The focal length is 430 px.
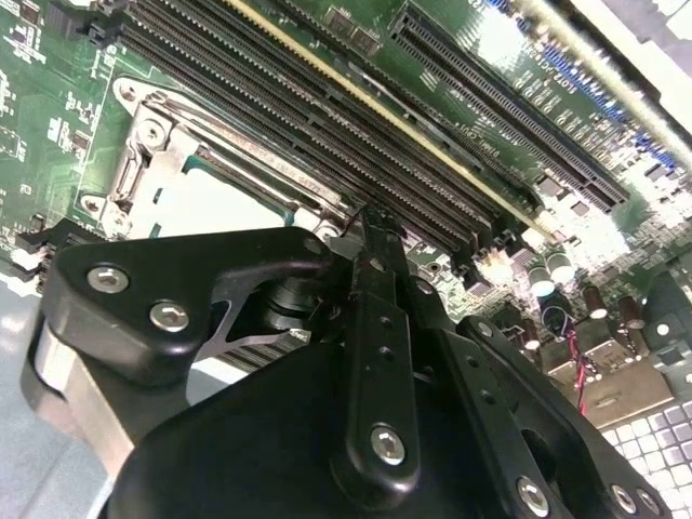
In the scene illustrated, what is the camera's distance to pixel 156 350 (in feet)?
0.211

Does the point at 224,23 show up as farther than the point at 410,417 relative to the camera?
Yes

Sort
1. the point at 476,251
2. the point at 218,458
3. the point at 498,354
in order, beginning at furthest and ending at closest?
the point at 476,251, the point at 498,354, the point at 218,458

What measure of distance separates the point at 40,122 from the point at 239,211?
77 millimetres

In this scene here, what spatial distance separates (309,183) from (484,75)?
6.7 centimetres

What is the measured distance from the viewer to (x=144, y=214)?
0.163 meters

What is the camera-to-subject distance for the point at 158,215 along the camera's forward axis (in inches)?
6.37

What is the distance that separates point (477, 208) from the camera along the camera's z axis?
0.146m

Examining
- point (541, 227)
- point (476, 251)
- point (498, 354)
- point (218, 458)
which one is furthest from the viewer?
point (476, 251)

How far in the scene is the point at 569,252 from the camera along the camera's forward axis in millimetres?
159

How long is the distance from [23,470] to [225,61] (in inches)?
6.60

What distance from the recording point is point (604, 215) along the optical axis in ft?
0.483

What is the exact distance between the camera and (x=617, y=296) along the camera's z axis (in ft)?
0.555

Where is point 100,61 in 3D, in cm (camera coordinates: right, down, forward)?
(-7.7, -6.2, 13.3)

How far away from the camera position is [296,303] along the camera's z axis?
0.360 ft

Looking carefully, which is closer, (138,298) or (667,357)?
(138,298)

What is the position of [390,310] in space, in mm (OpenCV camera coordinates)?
(10, 12, 95)

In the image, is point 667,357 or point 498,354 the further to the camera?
point 667,357

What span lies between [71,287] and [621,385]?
18.9 cm

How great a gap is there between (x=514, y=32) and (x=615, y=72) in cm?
7.0

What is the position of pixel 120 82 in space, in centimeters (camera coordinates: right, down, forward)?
(-7.1, -5.6, 13.5)

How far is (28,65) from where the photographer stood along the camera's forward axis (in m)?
0.137
